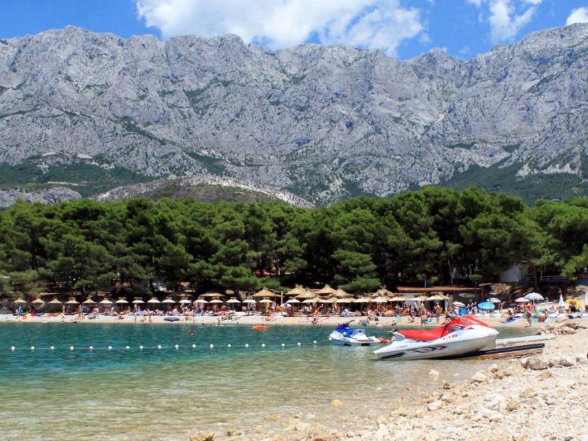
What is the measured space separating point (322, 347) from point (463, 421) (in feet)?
64.5

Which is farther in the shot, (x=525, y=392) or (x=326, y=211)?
(x=326, y=211)

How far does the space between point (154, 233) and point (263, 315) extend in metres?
15.5

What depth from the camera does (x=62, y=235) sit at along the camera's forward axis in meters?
58.7

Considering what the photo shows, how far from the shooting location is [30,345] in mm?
32242

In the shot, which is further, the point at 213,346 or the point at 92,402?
the point at 213,346

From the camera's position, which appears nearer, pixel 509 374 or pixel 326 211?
pixel 509 374

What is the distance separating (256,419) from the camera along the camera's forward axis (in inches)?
499

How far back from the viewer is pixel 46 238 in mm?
59935

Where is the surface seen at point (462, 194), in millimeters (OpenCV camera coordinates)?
(15866, -2438, 57032)

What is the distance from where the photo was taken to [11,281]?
56.6m

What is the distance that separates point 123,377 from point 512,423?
13570 mm

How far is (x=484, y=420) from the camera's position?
10.4m

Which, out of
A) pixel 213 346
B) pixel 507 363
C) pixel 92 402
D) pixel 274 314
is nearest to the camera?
pixel 92 402

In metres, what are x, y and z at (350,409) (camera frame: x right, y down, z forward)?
(1.27, 4.24, 13.40)

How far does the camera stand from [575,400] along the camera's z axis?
10.8 meters

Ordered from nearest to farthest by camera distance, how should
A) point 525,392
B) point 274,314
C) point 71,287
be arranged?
point 525,392, point 274,314, point 71,287

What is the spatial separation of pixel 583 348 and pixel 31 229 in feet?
178

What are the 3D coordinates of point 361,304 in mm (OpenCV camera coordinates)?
(6075, 7563, 53804)

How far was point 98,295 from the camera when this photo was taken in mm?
58590

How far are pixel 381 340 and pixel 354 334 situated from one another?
1547 millimetres

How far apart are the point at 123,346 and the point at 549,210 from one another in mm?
41649

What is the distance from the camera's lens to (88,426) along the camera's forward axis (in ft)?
39.9
